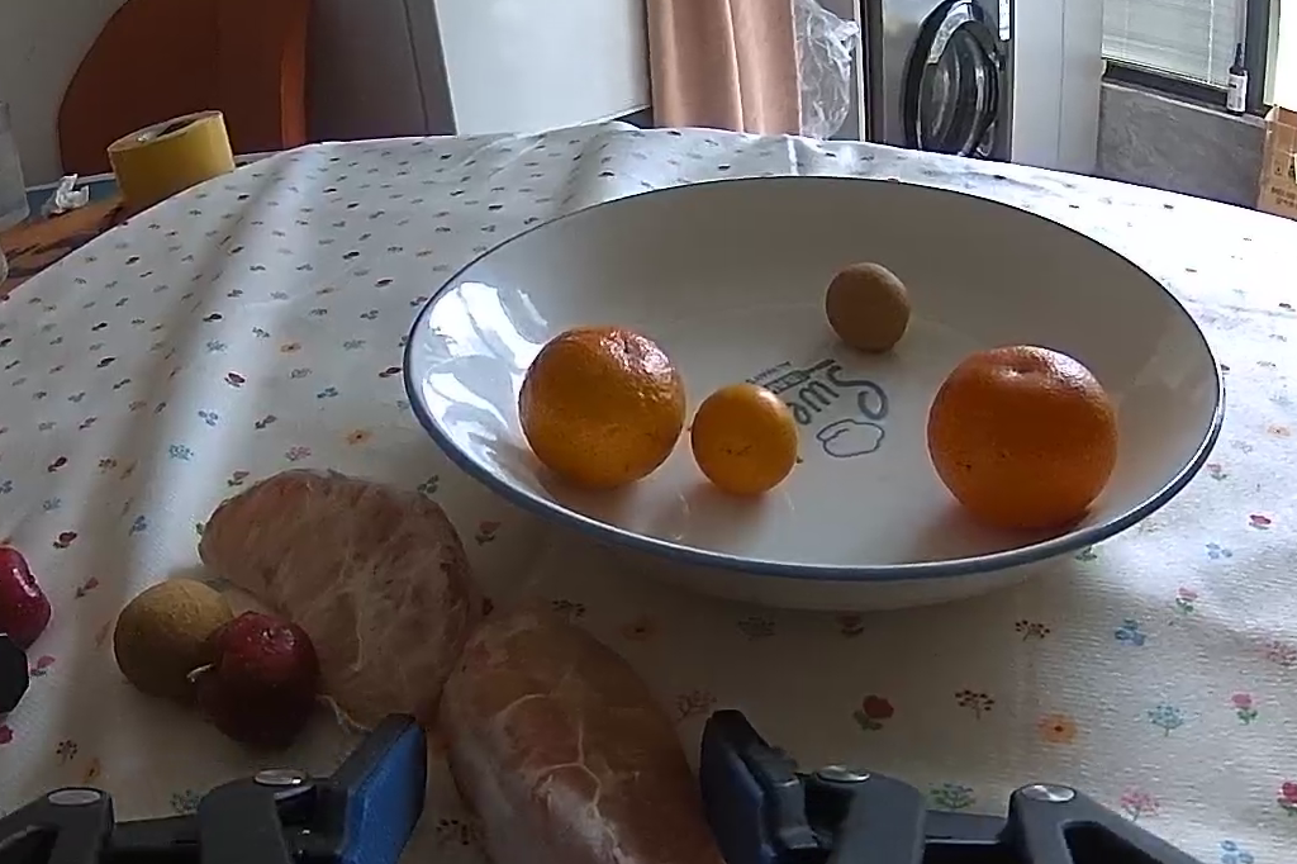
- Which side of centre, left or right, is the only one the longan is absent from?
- left
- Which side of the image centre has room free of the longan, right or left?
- left
